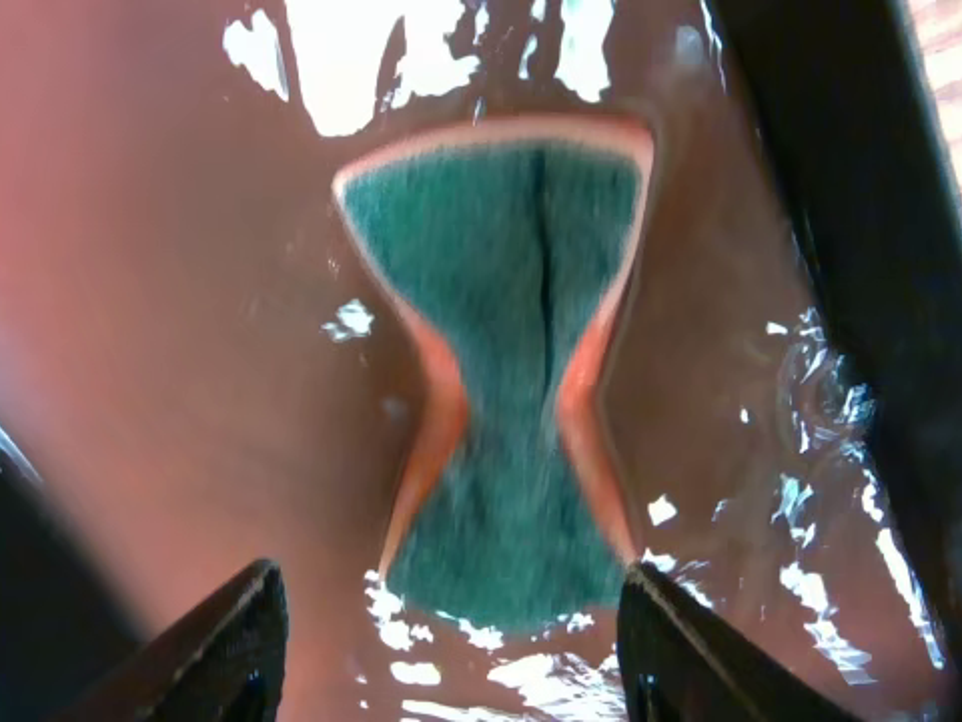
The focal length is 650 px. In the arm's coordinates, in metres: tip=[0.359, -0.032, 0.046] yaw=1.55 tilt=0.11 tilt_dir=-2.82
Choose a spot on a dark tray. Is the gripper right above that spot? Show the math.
Dark tray: at (117, 263)
Going straight down, the gripper lands at: (458, 447)
Offset right in the picture ~ -0.071 m
Offset up in the picture ~ 0.040 m
Picture right, in the arm's axes = (cos(yaw), sin(yaw)) = (cos(1.55), sin(1.55)) = (0.021, 1.000)
Picture up, in the arm's axes = (-sin(yaw), cos(yaw)) = (-1.000, 0.021)
Move = offset right * picture right + offset up * picture up = -0.071 * (0.021, 1.000) + 0.040 * (-1.000, 0.021) = (-0.041, -0.070) m
New position = tip + move = (0.359, -0.032) + (-0.041, -0.070) = (0.318, -0.102) m
Length of the move = sqrt((-0.041)**2 + (-0.070)**2) = 0.081 m
Lined up (within 0.02 m)? 0.081 >= 0.02, so no
